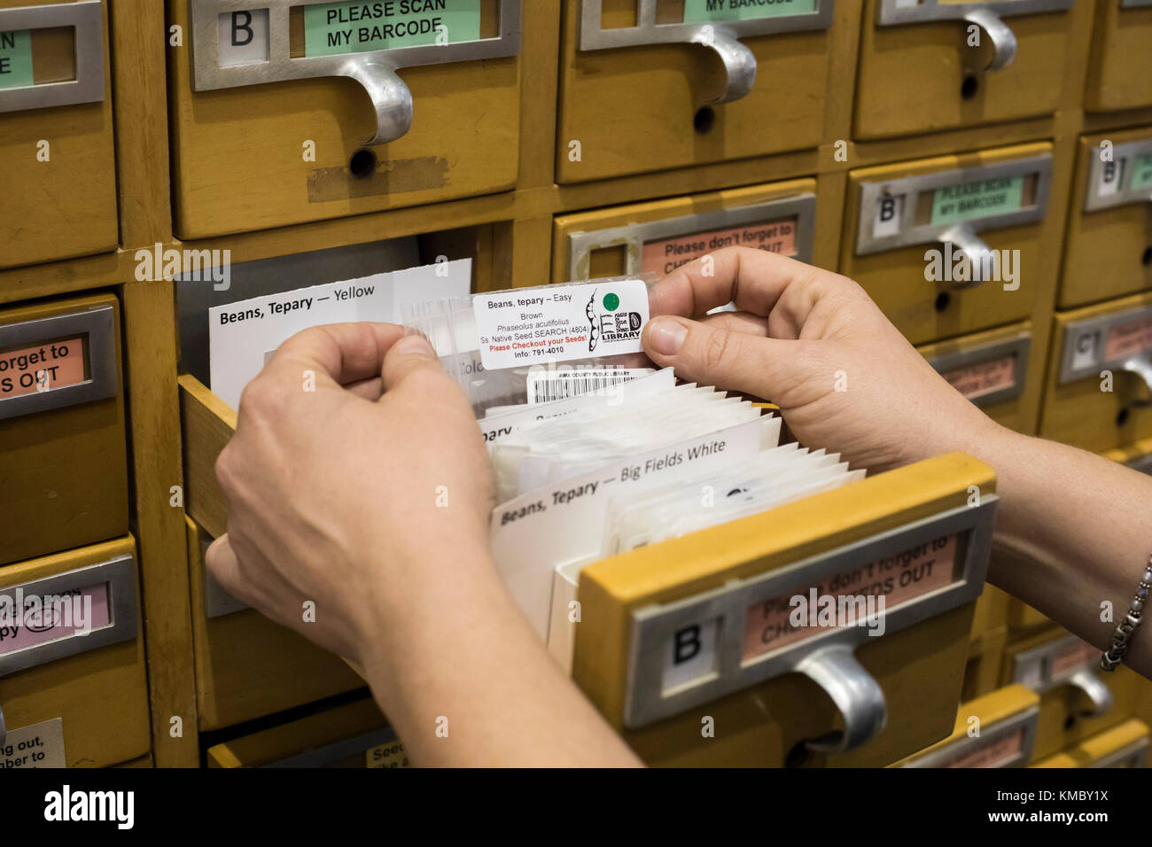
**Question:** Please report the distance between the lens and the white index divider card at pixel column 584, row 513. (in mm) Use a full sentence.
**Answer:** Measured from the camera, the white index divider card at pixel column 584, row 513 is 681 mm away.

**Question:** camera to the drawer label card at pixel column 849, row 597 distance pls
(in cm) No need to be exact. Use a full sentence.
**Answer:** Measured from the camera, the drawer label card at pixel column 849, row 597 is 66 cm away.

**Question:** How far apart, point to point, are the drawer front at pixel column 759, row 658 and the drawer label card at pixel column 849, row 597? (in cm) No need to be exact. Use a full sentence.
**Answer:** The Euclidean distance from the drawer front at pixel column 759, row 658 to the drawer label card at pixel column 849, row 597 measures 4 cm.

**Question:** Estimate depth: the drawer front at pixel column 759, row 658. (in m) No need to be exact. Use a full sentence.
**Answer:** Seen from the camera, the drawer front at pixel column 759, row 658 lies at a depth of 0.64 m.

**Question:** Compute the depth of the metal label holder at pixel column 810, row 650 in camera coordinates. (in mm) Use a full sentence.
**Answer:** The camera sees the metal label holder at pixel column 810, row 650 at a depth of 657 mm.

